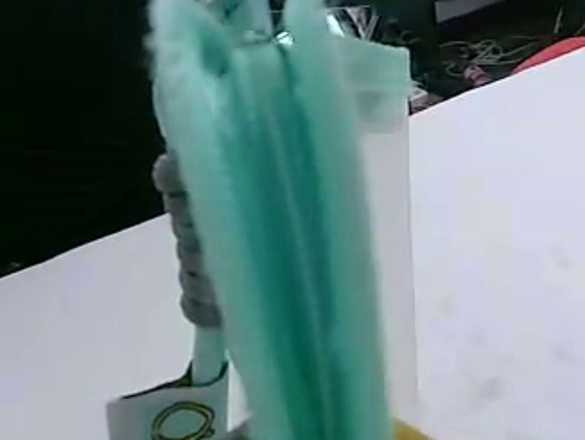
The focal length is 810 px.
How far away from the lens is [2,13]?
0.630m

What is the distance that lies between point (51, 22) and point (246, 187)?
1.971 feet

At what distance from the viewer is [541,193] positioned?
0.420 m

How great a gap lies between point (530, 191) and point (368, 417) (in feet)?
1.124

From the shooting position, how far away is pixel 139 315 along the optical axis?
1.284 feet

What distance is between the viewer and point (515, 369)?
12.87 inches

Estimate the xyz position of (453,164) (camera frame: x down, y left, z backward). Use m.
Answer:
(-0.031, -0.089, -0.451)

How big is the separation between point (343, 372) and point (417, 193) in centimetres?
33.8

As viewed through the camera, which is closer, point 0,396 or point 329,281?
point 329,281

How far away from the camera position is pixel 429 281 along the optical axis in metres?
0.377

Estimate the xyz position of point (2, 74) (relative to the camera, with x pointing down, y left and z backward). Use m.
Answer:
(-0.112, 0.222, -0.655)

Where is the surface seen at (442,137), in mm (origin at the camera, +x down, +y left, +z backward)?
(-48, -88, -474)

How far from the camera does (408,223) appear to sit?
413 mm

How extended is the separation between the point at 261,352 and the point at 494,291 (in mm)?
282

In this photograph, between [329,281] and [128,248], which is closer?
[329,281]

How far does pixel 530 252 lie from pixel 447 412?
107 mm

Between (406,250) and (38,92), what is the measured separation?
0.401 metres

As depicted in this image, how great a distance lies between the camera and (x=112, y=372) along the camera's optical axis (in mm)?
364

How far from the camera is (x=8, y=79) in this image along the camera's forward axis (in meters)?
0.659

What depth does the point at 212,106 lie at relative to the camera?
0.321ft
